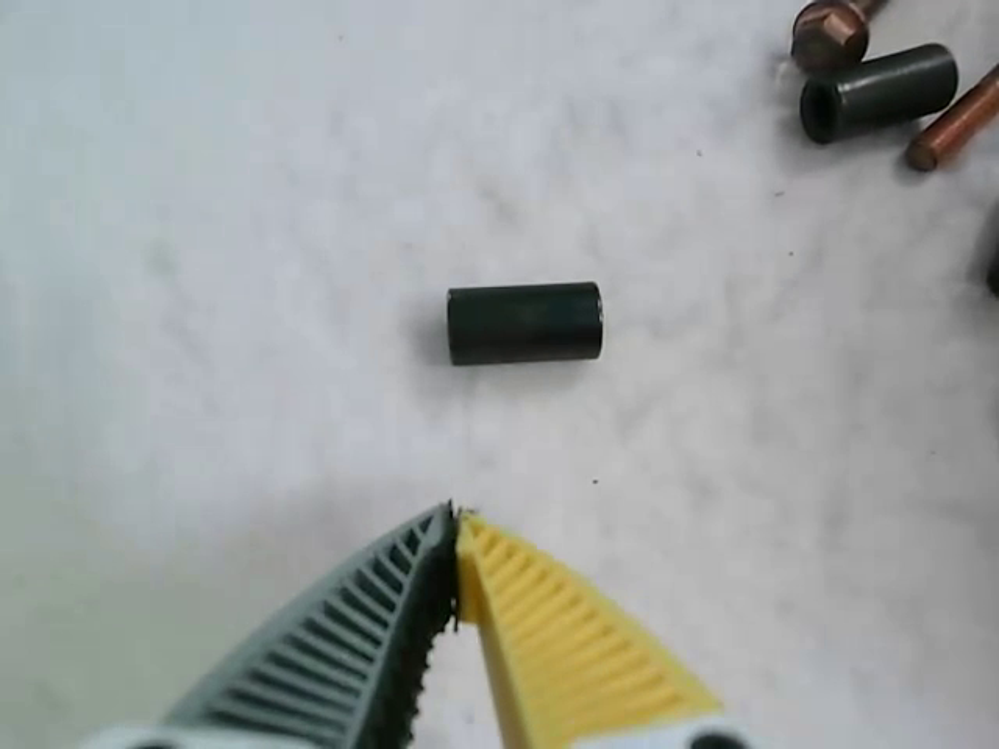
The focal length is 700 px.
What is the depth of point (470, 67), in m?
0.191
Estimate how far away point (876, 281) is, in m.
0.171
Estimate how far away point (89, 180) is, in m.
0.180
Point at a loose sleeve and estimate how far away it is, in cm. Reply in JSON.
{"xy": [526, 323], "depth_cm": 15.2}
